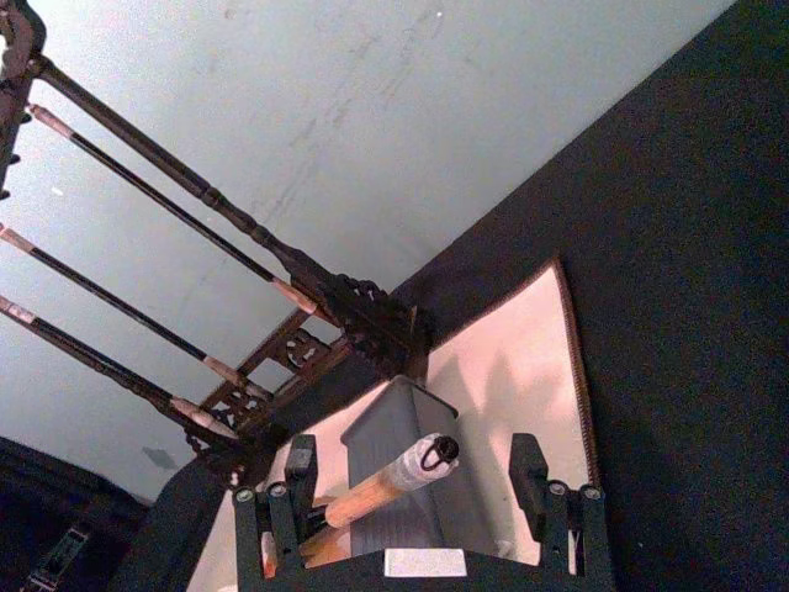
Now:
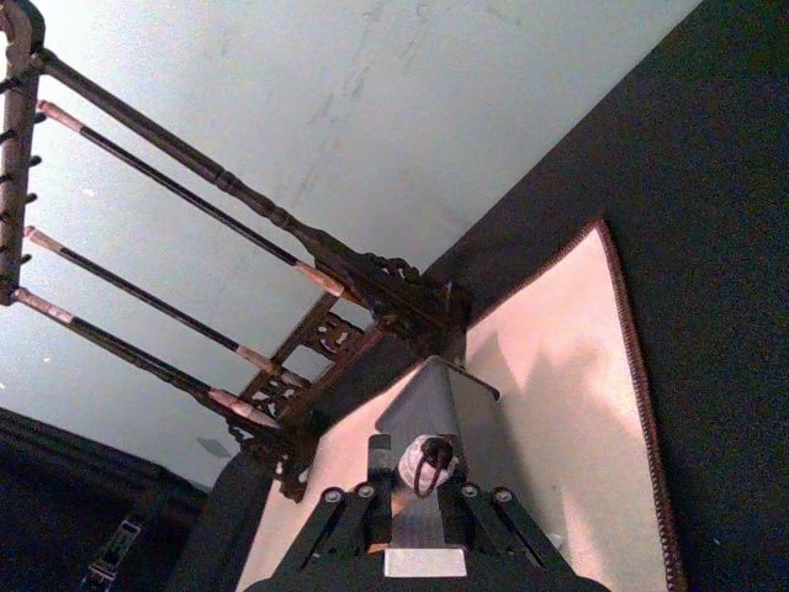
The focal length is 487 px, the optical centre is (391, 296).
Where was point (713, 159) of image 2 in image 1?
[653, 215]
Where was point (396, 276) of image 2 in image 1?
[366, 298]
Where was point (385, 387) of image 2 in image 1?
[346, 403]
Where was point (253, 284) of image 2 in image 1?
[219, 295]
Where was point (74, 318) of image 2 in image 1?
[36, 319]
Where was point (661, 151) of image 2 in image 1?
[611, 202]
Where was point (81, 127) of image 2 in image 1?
[72, 134]
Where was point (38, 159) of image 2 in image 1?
[17, 158]
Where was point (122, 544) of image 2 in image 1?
[67, 553]
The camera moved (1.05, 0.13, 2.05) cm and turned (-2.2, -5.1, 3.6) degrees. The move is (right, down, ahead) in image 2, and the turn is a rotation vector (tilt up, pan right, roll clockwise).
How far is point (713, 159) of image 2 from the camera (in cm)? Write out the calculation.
In image 1: (653, 215)
Lens distortion: small
With the camera's turn undone = (653, 215) rotated by (2.2, 5.1, -3.6) degrees = (708, 172)
Shift in y = 172 - 159 = 13 px
Pixels from centre = 172 - 296 = -124 px
Depth = (focal length · move down - pixels from centre · move ahead) / shift = (487 · 0.13 - (-124) · 2.05) / 13 = (63.31 - (-254.2)) / 13 = 317.51 / 13 = 24.4 cm
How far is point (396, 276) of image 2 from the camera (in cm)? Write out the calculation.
In image 1: (366, 298)
Lens distortion: small
With the camera's turn undone = (366, 298) rotated by (2.2, 5.1, -3.6) degrees = (409, 280)
Shift in x = 409 - 396 = 13 px
Pixels from centre = 409 - 391 = 18 px
Depth = (focal length · move right - pixels from centre · move ahead) / shift = (487 · 1.05 - 18 · 2.05) / 13 = (511.35 - 36.9) / 13 = 474.45 / 13 = 36.5 cm
